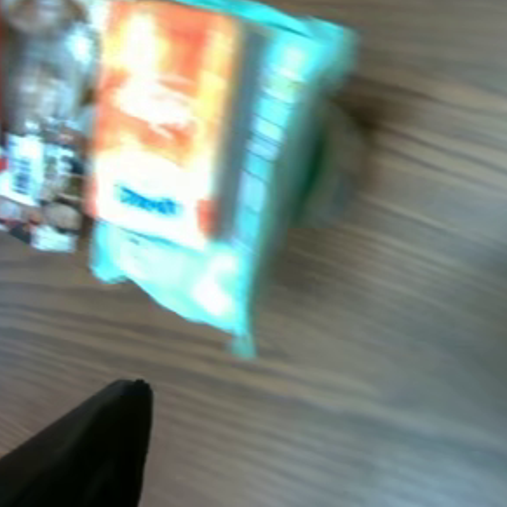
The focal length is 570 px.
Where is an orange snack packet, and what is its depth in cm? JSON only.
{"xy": [166, 93], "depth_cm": 18.3}
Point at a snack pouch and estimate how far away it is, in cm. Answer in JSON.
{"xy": [201, 277], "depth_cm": 21.3}
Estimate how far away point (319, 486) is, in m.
0.305
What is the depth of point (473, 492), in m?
0.275
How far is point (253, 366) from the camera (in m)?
0.320
